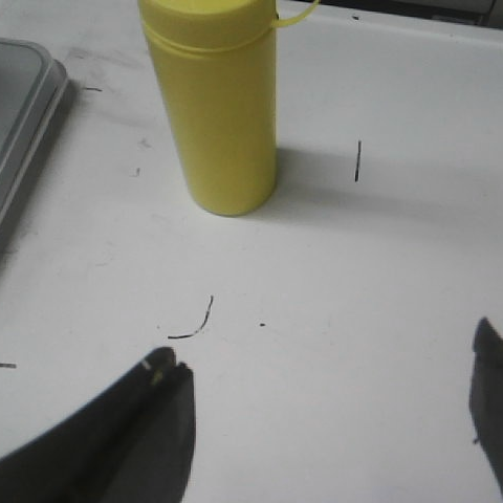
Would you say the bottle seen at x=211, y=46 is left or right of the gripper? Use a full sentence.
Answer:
The bottle seen at x=211, y=46 is positioned to the gripper's left.
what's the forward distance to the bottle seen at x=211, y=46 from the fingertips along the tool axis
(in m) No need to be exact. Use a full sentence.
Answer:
For the fingertips to be even with the bottle seen at x=211, y=46, the arm must advance 0.14 metres.
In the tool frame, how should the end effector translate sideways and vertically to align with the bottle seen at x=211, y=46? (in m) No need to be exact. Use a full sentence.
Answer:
The sideways and vertical offset from the gripper's axis to the bottle seen at x=211, y=46 is 0.05 metres left and 0.07 metres up.
